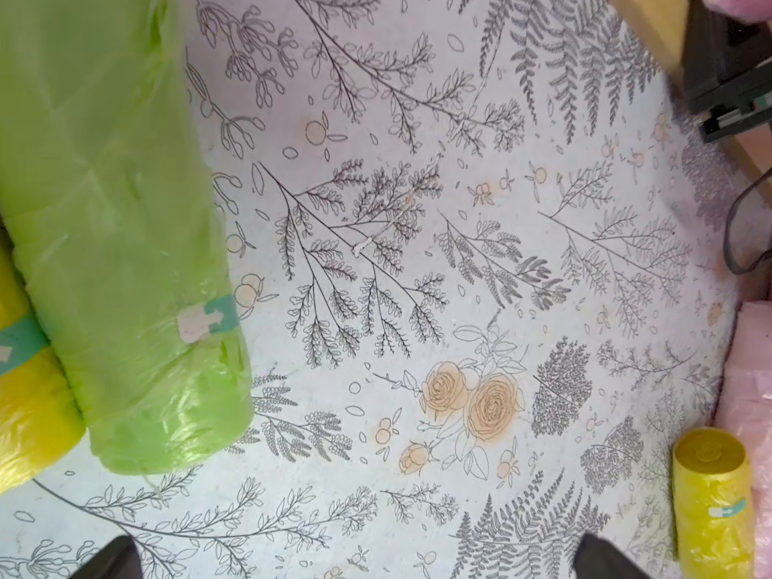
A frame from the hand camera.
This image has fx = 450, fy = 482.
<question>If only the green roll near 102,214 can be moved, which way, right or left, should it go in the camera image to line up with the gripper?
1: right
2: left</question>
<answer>1: right</answer>
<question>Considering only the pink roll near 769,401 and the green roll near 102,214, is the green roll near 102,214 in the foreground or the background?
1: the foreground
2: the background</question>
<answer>1: the foreground</answer>
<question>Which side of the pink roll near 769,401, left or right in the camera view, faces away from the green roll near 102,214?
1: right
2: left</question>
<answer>1: right</answer>
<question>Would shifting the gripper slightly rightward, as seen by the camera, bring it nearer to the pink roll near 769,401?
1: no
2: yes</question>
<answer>2: yes</answer>
